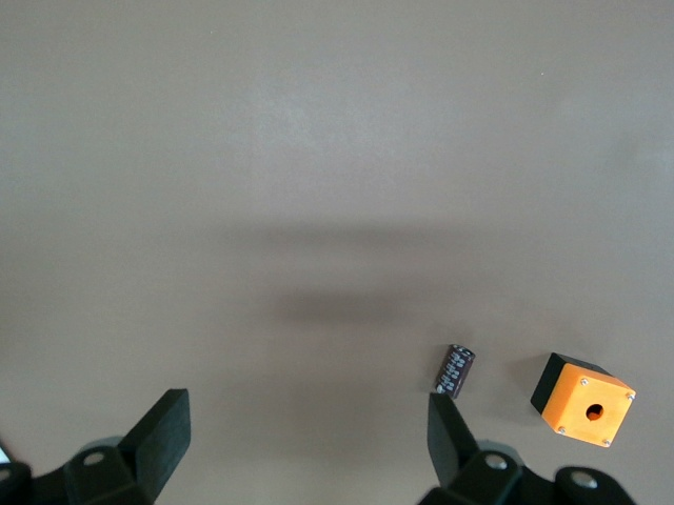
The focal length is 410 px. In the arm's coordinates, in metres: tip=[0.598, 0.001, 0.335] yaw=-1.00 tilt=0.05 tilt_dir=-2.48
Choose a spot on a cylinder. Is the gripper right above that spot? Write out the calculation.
Cylinder: at (455, 370)
Going straight down, the gripper lands at: (326, 258)
Gap right in the image ≈ 0.156 m
Gap up in the image ≈ -0.139 m
Image right, in the arm's axes = (cos(yaw), sin(yaw)) = (cos(-1.00), sin(-1.00)) = (0.540, -0.841)
Image up, in the arm's axes = (-sin(yaw), cos(yaw)) = (0.841, 0.540)
Move = gap right × image right + gap up × image up = 0.156 × (0.540, -0.841) + (-0.139) × (0.841, 0.540) = (-0.033, -0.206) m
Target = tip + move = (0.598, 0.001) + (-0.033, -0.206) = (0.565, -0.205) m
Length of the move = √((-0.033)² + (-0.206)²) = 0.209 m
Lined up (within 0.02 m)? 0.209 ≥ 0.02, so no
